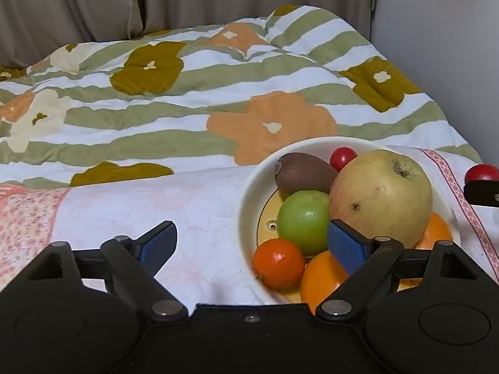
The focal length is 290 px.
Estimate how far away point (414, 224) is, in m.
0.157
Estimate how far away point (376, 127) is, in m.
0.613
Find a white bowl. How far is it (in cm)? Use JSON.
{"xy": [259, 187], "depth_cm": 26.2}
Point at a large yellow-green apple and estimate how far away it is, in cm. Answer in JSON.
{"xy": [381, 194], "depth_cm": 15.6}
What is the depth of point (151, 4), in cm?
100.2
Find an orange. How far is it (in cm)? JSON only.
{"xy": [278, 261], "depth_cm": 18.9}
